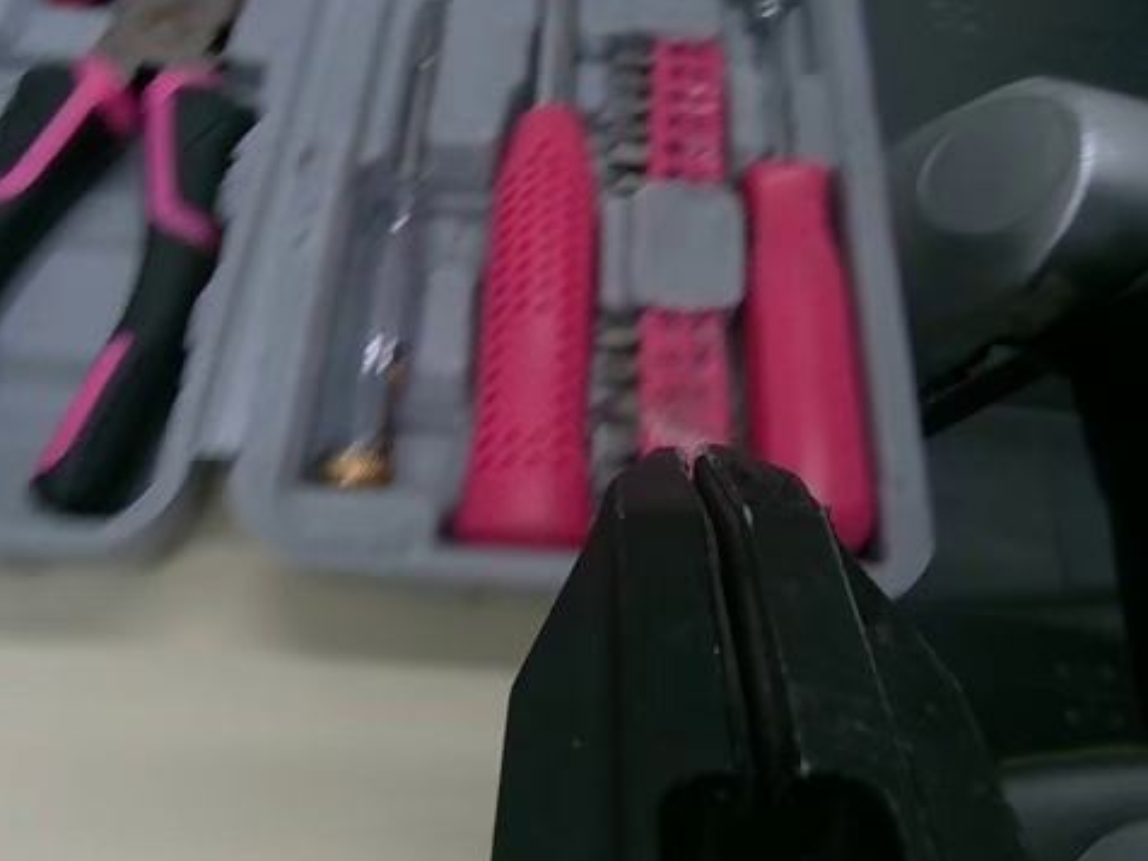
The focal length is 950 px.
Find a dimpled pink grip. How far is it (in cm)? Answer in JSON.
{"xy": [524, 485], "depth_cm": 16.0}
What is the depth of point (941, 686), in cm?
6.3
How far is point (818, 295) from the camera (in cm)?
18.4
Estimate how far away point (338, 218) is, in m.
0.178
